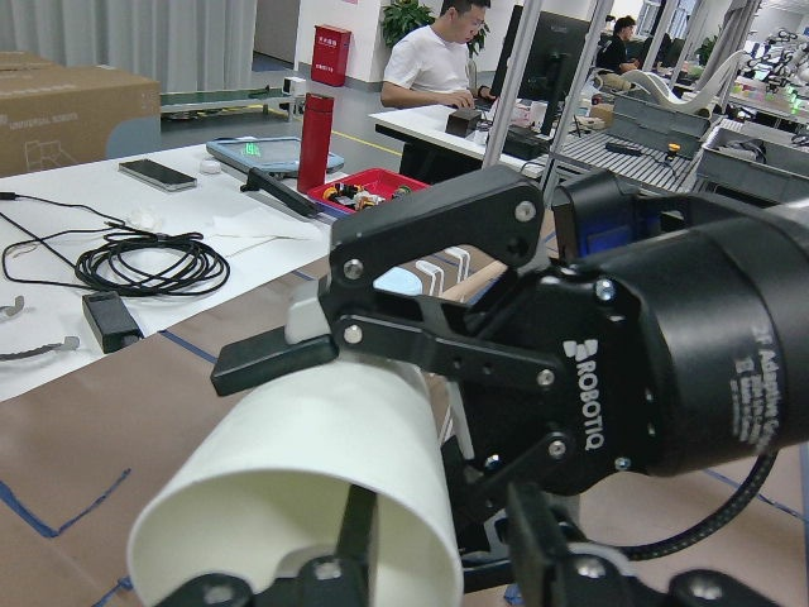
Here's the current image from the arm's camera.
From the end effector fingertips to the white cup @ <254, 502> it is 6.5 centimetres.
